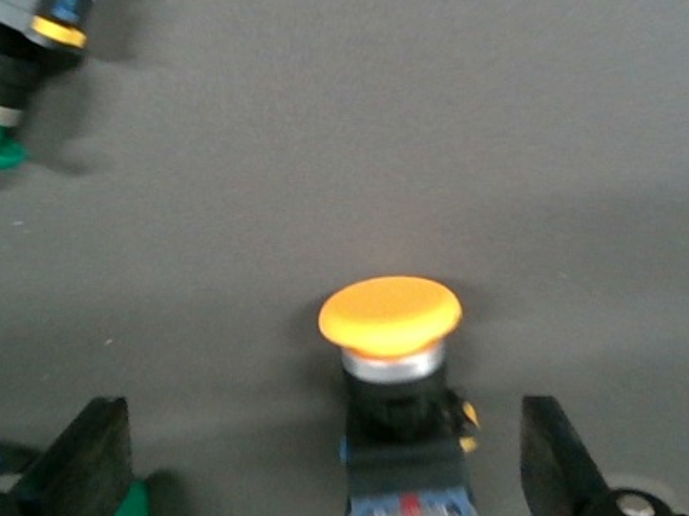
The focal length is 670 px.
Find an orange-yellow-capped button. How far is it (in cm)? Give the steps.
Pixel: (383, 316)
Edges: (319, 316), (459, 316)
Span in the image = 459 − 319 = 140 px
Real span ≈ 3.9 cm
Distance from the camera = focal length × real span / span in the image = 670 × 3.9 / 140 = 18.7 cm
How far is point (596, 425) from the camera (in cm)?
21.5
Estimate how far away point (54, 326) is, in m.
0.209
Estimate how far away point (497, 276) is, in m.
0.207
